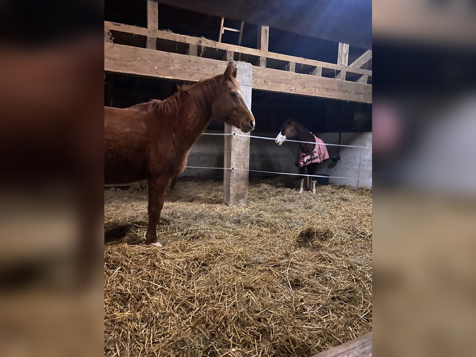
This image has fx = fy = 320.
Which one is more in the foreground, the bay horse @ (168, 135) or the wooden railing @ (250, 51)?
the bay horse
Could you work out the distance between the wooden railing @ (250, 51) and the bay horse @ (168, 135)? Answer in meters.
approx. 2.23 m
